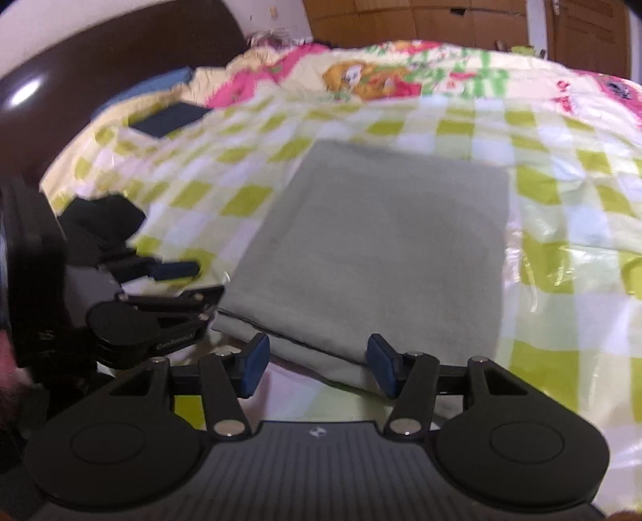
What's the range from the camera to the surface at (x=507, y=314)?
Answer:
178 mm
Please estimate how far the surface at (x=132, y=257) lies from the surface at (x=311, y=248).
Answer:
148 mm
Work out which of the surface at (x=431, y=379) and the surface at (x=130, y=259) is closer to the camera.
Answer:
the surface at (x=431, y=379)
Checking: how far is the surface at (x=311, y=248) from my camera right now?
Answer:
218 mm
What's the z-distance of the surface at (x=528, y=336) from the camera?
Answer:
164 mm
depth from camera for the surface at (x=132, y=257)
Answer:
214 mm
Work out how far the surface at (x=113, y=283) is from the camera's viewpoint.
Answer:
172 mm
